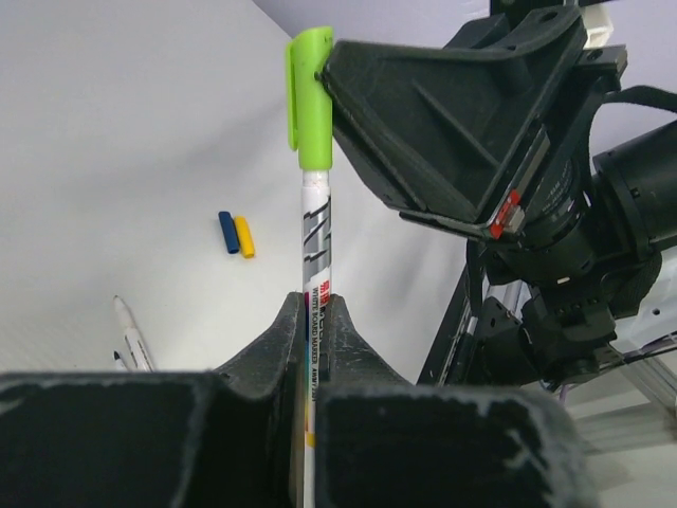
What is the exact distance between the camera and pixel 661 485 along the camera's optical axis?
29.67 inches

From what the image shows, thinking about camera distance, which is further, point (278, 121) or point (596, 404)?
point (596, 404)

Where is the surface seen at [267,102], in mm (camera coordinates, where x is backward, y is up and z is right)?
(-525, 197, -89)

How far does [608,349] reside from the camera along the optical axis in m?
0.346

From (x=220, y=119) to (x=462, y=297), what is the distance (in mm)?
368

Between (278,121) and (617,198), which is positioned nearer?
(617,198)

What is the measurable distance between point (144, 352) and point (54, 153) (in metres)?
0.188

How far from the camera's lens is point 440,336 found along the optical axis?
0.481 meters

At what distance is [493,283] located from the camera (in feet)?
0.930

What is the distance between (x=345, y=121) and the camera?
5.44 inches

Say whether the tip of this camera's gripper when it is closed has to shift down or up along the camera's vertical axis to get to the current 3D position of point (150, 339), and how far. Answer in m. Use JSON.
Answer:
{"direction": "down", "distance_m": 0.043}

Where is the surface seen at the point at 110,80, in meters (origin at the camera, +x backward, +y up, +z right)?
(-0.411, 0.176, -0.227)

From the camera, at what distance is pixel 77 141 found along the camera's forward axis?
359 millimetres

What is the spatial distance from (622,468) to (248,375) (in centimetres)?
98.2

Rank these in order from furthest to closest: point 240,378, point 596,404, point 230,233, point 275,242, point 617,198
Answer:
point 596,404 → point 275,242 → point 230,233 → point 617,198 → point 240,378

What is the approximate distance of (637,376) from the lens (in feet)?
2.212

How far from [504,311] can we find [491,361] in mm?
105

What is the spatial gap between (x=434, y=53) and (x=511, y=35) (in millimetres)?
53

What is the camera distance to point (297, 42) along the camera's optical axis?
0.122 meters

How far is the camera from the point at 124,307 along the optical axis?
1.012 ft

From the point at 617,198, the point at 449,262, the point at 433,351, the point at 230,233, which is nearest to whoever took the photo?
the point at 617,198

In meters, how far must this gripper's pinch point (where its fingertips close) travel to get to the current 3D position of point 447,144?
0.072

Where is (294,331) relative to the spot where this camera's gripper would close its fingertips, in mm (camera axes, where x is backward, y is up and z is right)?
(43, 0, -12)

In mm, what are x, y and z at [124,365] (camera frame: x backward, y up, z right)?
(-289, -77, -150)

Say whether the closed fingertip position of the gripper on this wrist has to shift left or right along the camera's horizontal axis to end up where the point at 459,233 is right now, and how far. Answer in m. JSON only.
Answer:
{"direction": "right", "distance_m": 0.052}

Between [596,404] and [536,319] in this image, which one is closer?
[536,319]

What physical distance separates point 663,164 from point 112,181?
0.390 m
